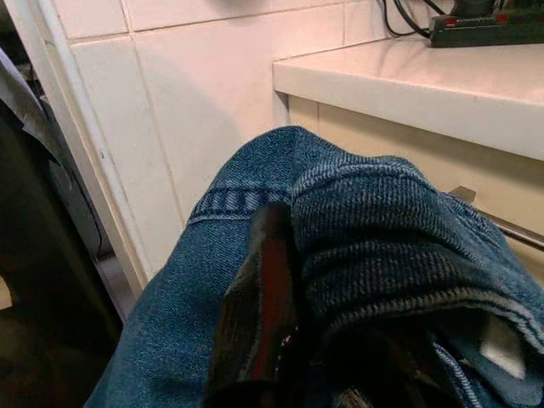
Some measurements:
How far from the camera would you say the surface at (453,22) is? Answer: About 0.400 m.
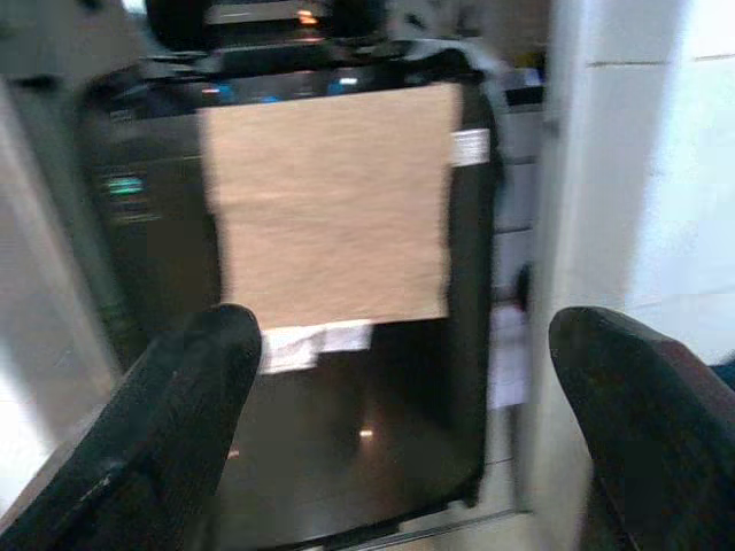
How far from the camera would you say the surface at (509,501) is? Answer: About 0.850 m.
